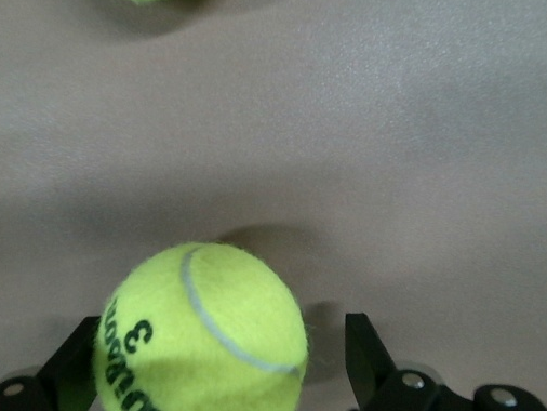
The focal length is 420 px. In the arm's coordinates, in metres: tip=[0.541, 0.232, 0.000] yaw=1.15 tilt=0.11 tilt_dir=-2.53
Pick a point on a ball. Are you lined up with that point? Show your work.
Ball: at (200, 344)
Spot straight below the gripper: (226, 323)
Error right in the picture: about 0.002 m
Error up in the picture: about 0.018 m, ignoring height (the point only appears below the landing spot because of the viewpoint)
Picture right, in the arm's axes = (cos(yaw), sin(yaw)) = (cos(1.15), sin(1.15)) = (0.408, 0.913)
Picture up, in the arm's axes = (-sin(yaw), cos(yaw)) = (-0.913, 0.408)
Move = error right * picture right + error up * picture up = 0.002 * (0.408, 0.913) + 0.018 * (-0.913, 0.408) = (-0.016, 0.009) m
Goal = tip + move = (0.541, 0.232) + (-0.016, 0.009) = (0.525, 0.241) m
Distance to move = sqrt((-0.016)^2 + 0.009^2) = 0.018 m
Lined up (within 0.02 m)? 0.018 < 0.02, so yes
